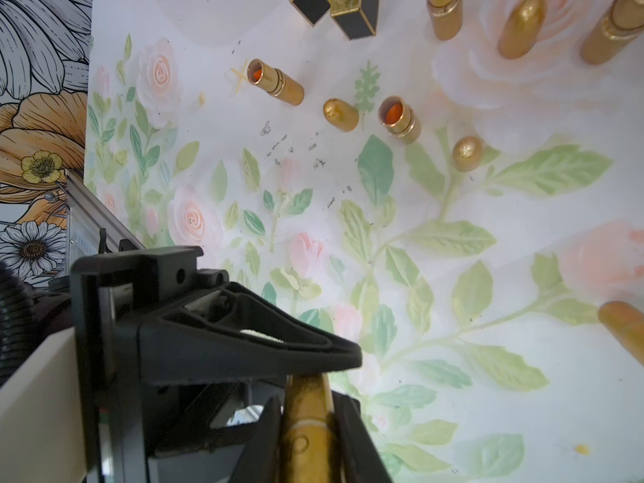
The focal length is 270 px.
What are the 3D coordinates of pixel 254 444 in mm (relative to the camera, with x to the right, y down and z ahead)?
(-17, 49, 67)

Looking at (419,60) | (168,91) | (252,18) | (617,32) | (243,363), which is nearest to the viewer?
(243,363)

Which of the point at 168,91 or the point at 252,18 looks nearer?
the point at 252,18

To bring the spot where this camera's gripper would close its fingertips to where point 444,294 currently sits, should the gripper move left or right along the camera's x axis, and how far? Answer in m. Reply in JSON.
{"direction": "right", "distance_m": 0.105}

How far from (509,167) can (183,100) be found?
350 mm

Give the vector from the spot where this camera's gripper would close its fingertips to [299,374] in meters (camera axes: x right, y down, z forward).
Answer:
(-0.004, -0.007, 0.008)

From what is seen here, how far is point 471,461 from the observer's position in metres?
0.237

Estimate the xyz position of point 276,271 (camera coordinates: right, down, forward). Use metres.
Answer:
(-0.053, 0.032, 0.305)

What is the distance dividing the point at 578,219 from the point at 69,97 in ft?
2.299

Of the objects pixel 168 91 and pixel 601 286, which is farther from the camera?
pixel 168 91

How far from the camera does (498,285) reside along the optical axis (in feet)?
0.686

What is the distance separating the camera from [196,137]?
332 mm

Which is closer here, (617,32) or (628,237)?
(617,32)

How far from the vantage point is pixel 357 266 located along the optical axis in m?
0.259

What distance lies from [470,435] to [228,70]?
406mm

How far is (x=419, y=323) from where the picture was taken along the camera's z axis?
24.0 centimetres

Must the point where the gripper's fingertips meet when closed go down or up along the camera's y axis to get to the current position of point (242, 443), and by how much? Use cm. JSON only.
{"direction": "down", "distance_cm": 1.9}

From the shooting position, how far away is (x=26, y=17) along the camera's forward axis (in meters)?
0.380

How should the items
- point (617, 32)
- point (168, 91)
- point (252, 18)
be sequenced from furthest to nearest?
point (168, 91) → point (252, 18) → point (617, 32)

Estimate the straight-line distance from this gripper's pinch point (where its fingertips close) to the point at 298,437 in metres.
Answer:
0.020

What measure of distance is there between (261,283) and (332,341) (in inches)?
8.46

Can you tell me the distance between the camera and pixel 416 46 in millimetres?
212

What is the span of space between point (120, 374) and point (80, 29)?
593 mm

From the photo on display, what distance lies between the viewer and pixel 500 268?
207 millimetres

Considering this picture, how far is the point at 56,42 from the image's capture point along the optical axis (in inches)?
16.37

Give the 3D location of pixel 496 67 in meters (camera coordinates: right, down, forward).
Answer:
(0.117, -0.109, 0.193)

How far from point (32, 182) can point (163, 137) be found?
0.333 meters
